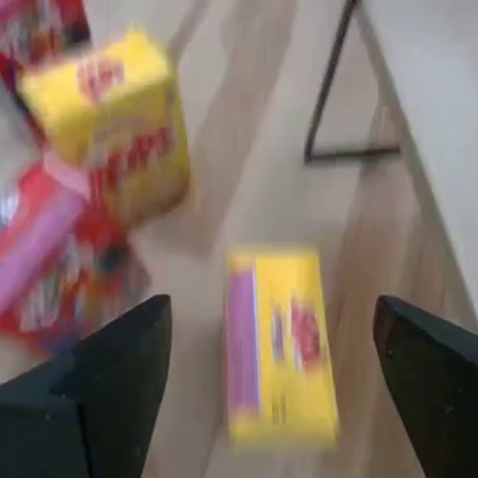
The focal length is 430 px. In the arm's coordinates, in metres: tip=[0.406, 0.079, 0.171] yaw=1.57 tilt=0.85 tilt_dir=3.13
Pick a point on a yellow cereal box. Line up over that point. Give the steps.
Yellow cereal box: pixel (284, 347)
Spot straight below the gripper: (259, 365)
Gap right in the image ≈ 0.009 m
Gap up in the image ≈ 0.007 m
Image right, in the arm's axes = (cos(yaw), sin(yaw)) = (cos(1.57), sin(1.57)) = (0.001, 1.000)
Image up, in the arm's axes = (-sin(yaw), cos(yaw)) = (-1.000, 0.001)
Move = gap right × image right + gap up × image up = 0.009 × (0.001, 1.000) + 0.007 × (-1.000, 0.001) = (-0.007, 0.009) m
New position = tip + move = (0.406, 0.079) + (-0.007, 0.009) = (0.399, 0.088) m
Distance to move = √((-0.007)² + 0.009²) = 0.011 m
Lined up to begin with (within 0.02 m)? 0.011 < 0.02, so yes
